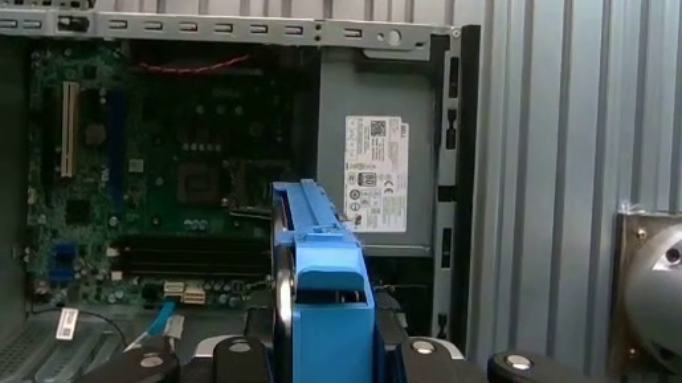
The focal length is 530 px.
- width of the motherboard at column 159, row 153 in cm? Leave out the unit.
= 22.7
